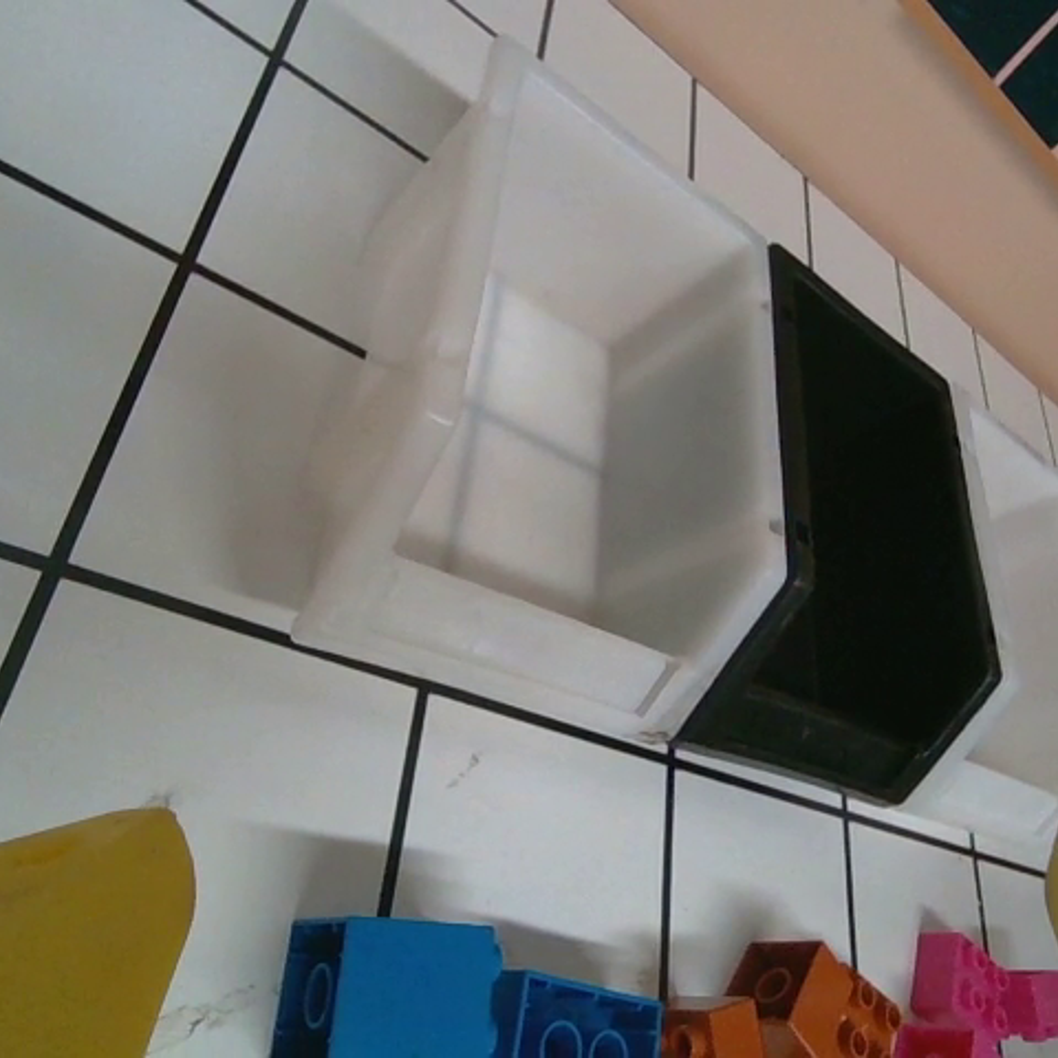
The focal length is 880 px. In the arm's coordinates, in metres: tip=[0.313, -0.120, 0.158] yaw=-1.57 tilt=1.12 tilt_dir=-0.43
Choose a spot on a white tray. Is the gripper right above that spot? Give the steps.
White tray: pixel (563, 640)
Where the gripper would land: (170, 926)
Gap right in the image ~ 0.073 m
Gap up in the image ~ 0.074 m
Image right, in the arm's axes = (cos(yaw), sin(yaw)) = (cos(-1.57), sin(-1.57)) = (0.001, -1.000)
Image up, in the arm's axes = (-sin(yaw), cos(yaw)) = (1.000, 0.001)
Move = gap right * image right + gap up * image up = 0.073 * (0.001, -1.000) + 0.074 * (1.000, 0.001) = (0.074, -0.073) m
New position = tip + move = (0.313, -0.120) + (0.074, -0.073) = (0.387, -0.193) m
Length of the move = sqrt(0.074**2 + (-0.073)**2) = 0.104 m
Lined up (within 0.02 m)? 0.104 >= 0.02, so no
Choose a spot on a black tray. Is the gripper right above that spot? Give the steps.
Black tray: pixel (854, 750)
Where the gripper would land: (170, 926)
Gap right in the image ~ 0.206 m
Gap up in the image ~ 0.066 m
Image right, in the arm's axes = (cos(yaw), sin(yaw)) = (cos(-1.57), sin(-1.57)) = (0.001, -1.000)
Image up, in the arm's axes = (-sin(yaw), cos(yaw)) = (1.000, 0.001)
Move = gap right * image right + gap up * image up = 0.206 * (0.001, -1.000) + 0.066 * (1.000, 0.001) = (0.066, -0.206) m
New position = tip + move = (0.313, -0.120) + (0.066, -0.206) = (0.379, -0.326) m
Length of the move = sqrt(0.066**2 + (-0.206)**2) = 0.216 m
Lined up (within 0.02 m)? 0.216 >= 0.02, so no
